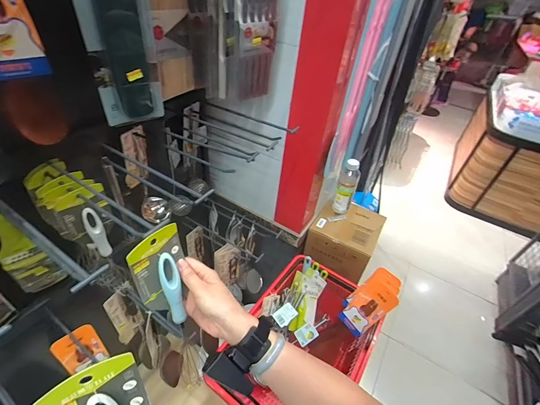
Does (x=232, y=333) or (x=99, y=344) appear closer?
(x=232, y=333)

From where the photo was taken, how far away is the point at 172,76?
543mm

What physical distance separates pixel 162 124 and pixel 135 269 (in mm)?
460

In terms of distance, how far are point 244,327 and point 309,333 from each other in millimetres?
556

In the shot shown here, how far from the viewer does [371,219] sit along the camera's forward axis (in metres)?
1.004

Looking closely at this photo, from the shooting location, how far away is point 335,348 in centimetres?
99.8

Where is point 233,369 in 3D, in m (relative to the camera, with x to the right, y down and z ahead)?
(-0.048, 0.223, 0.370)

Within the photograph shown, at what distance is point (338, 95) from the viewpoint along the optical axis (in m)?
0.699

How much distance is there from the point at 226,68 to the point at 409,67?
85.9 cm

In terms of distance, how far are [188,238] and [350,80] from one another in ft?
2.073

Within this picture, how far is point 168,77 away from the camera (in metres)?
0.536

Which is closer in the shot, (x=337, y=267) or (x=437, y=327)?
(x=337, y=267)

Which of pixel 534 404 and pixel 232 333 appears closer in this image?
pixel 232 333

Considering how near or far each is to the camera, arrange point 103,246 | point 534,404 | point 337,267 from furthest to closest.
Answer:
point 534,404 → point 337,267 → point 103,246

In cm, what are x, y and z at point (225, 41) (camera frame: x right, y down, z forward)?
(-8.7, -31.5, 54.1)

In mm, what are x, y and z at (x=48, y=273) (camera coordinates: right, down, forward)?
(-460, 147, 577)

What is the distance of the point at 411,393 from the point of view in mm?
1498

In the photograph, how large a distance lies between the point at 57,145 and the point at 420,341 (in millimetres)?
1818

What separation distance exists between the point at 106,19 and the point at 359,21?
1.666ft

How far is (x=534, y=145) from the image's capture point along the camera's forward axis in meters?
2.100

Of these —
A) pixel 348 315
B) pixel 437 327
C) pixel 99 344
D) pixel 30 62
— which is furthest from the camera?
pixel 437 327

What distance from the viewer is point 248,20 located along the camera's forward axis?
51.3 centimetres

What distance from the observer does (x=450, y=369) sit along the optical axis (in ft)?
4.696
